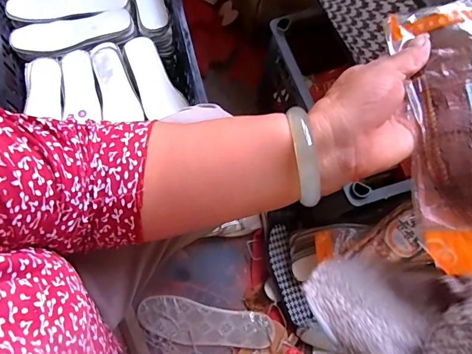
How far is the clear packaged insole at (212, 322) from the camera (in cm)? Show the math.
Endpoints: (136, 311), (271, 339)
True span ≈ 27.1 cm
Span in the image = √((271 - 136)² + (339 - 311)²) = 138 px
Focal length ≈ 370 px
Depth = focal length × true span / span in the image = 370 × 27.1 / 138 = 72.7 cm
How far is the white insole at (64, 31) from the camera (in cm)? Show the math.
Endpoints: (10, 45), (133, 24)
True span ≈ 23.9 cm
Span in the image = √((133 - 10)² + (45 - 24)²) = 125 px
Depth = focal length × true span / span in the image = 370 × 23.9 / 125 = 70.7 cm
